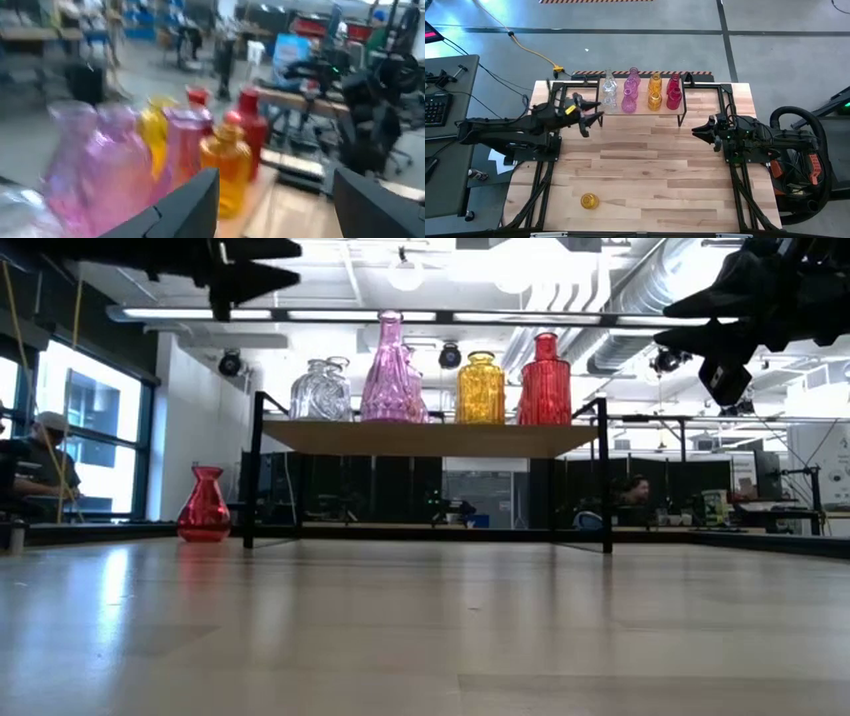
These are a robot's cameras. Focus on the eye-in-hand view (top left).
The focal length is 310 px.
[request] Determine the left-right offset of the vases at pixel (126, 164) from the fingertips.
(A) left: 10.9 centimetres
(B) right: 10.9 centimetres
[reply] (A)
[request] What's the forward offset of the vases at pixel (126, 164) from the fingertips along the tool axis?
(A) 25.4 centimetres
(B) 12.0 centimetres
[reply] (B)
